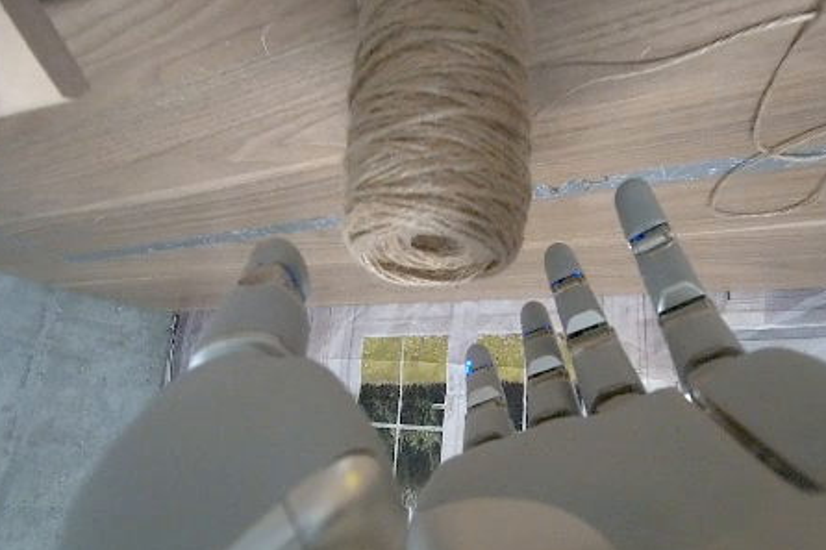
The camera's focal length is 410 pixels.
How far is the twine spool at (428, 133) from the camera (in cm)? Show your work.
True size ≈ 6.0 cm
Edge pixels: (349, 133), (528, 133)
Size in pixels = 528 − 349 = 179 px
Depth = focal length × true size / size in pixels = 410 × 6.0 / 179 = 13.7 cm
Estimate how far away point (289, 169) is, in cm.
30.7
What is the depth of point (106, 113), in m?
0.26
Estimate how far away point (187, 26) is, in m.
0.20
